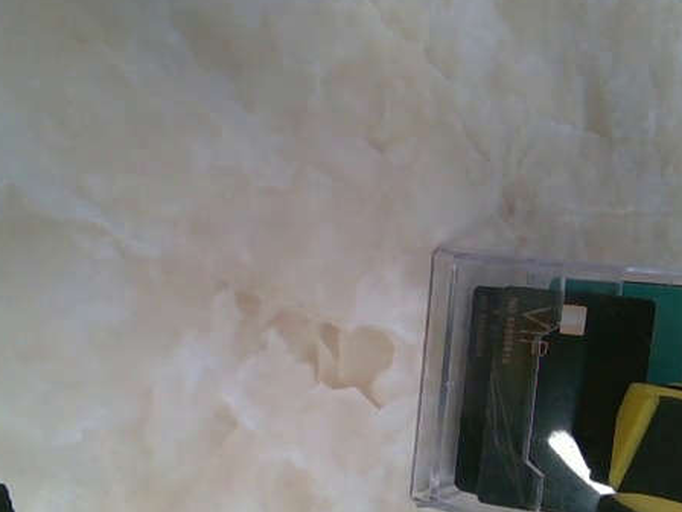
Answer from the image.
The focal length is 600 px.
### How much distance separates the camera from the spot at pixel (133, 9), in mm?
I'd say 156 mm.

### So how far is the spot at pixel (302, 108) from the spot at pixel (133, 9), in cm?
roughly 6 cm

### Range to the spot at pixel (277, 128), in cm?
It's roughly 19 cm from the lens.

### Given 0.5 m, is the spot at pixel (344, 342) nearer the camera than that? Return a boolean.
true

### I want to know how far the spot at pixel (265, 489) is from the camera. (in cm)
19 cm from the camera.

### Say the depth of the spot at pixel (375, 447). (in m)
Its depth is about 0.23 m.

